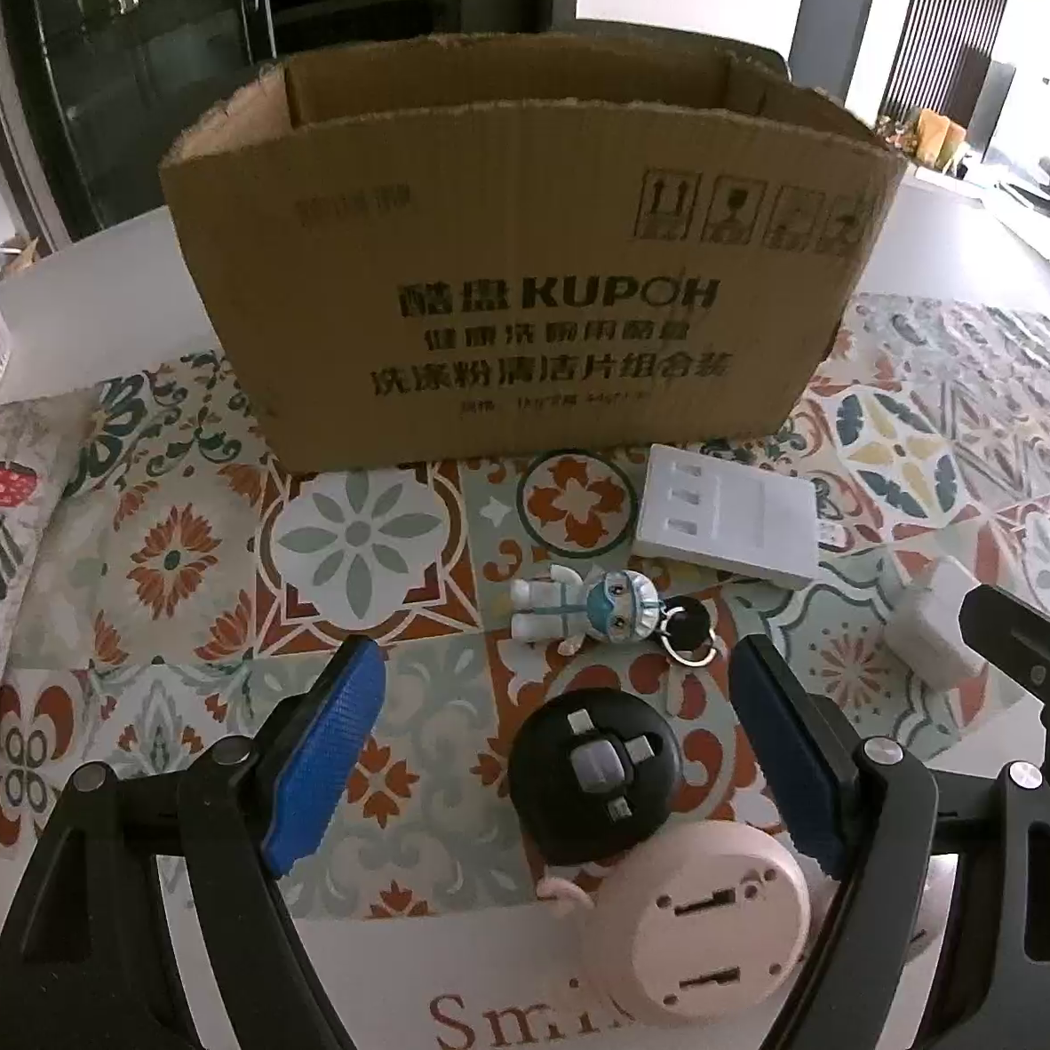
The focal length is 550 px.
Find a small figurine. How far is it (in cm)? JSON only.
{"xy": [614, 607], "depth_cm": 17.7}
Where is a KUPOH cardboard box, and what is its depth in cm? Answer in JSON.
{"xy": [446, 245], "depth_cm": 14.2}
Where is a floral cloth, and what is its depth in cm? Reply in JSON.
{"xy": [199, 578], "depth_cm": 19.7}
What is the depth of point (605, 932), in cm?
11.4
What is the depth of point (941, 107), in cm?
169.3
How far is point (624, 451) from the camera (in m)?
0.245
